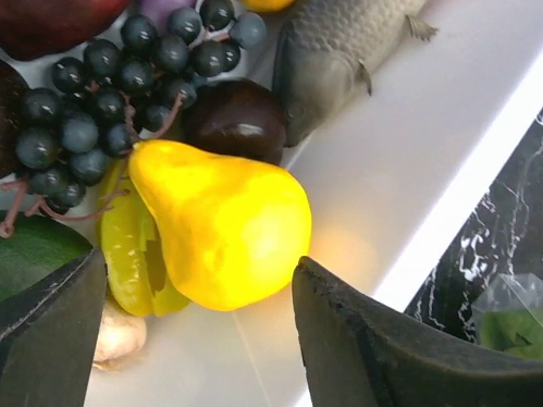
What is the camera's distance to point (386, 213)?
20.9 centimetres

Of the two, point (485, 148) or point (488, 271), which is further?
point (488, 271)

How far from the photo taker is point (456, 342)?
0.086 m

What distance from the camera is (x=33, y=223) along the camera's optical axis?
0.717ft

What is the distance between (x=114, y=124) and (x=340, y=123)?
126 millimetres

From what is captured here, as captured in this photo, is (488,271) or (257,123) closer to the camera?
(257,123)

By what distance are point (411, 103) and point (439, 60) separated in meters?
0.026

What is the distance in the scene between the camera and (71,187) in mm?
220

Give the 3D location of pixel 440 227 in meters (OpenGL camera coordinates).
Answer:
(0.065, -0.010, -0.195)

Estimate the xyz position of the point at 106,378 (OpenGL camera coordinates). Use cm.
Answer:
(-9.3, -9.8, -25.4)

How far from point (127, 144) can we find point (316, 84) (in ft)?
0.342

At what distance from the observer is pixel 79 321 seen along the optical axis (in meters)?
0.101

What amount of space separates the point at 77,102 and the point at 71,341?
0.155 metres

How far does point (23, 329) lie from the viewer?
3.10 inches

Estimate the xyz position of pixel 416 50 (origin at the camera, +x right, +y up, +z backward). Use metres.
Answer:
(0.076, 0.082, -0.263)

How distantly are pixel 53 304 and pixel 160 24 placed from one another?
18.3 cm

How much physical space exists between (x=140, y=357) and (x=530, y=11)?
25.4 cm

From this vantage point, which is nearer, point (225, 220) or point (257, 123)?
point (225, 220)

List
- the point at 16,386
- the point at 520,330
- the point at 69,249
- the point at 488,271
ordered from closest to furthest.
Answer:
the point at 16,386, the point at 69,249, the point at 520,330, the point at 488,271

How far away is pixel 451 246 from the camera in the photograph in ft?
1.351

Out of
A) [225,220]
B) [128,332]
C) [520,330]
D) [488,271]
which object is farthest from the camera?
[488,271]

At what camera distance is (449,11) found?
258 millimetres

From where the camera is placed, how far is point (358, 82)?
266mm
